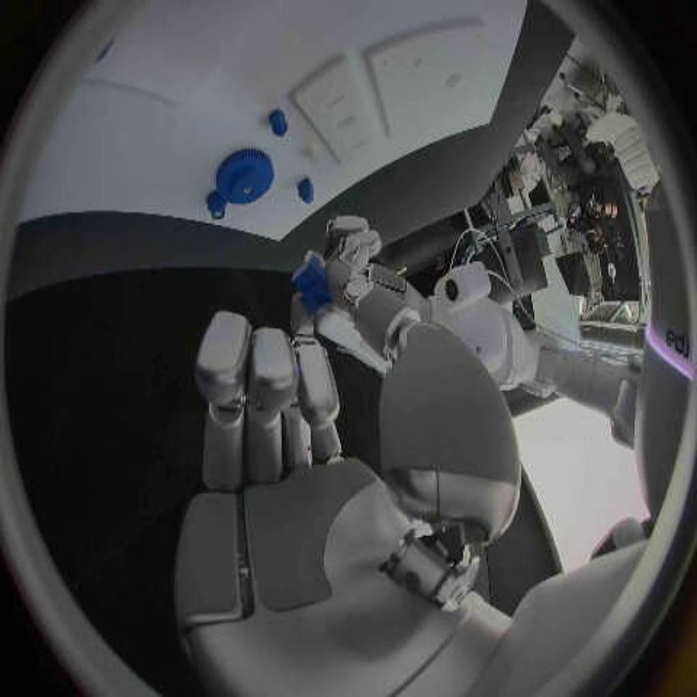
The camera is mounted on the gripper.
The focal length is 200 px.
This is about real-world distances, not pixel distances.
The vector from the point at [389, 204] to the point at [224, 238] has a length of 334 millimeters.
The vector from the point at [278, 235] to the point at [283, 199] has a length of 96 millimeters.
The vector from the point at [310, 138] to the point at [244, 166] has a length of 71 millimeters.
